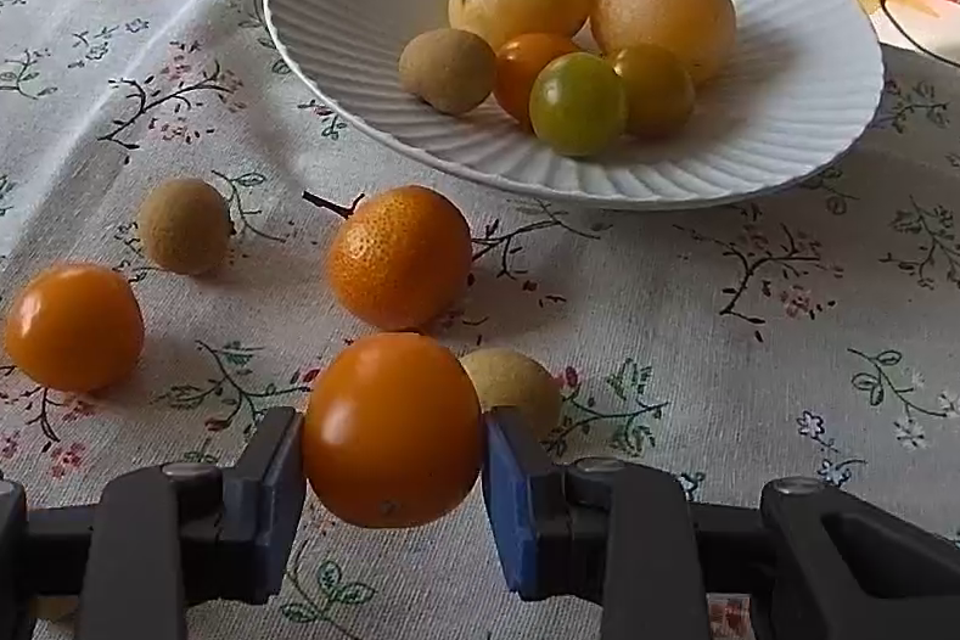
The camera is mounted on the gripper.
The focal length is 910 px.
1. Trimming the image upward from its lower edge, which of the small brown fruit at (179, 223) or the green tomato at (578, 108) is the last to be trimmed off?
[1] the small brown fruit
[2] the green tomato
[2]
2. Trading the positions of the orange tomato at (388, 437) and the small brown fruit at (179, 223), which of them, the orange tomato at (388, 437) or the small brown fruit at (179, 223), moves to the right?
[1] the orange tomato
[2] the small brown fruit
[2]
3. In image coordinates where y increases downward, which object has the bigger y value: the small brown fruit at (179, 223) or the green tomato at (578, 108)?
[1] the green tomato
[2] the small brown fruit
[2]
4. Asked which side of the green tomato at (578, 108) the orange tomato at (388, 437) is on, which answer would be the truth, left or right?
[1] right
[2] left
[2]
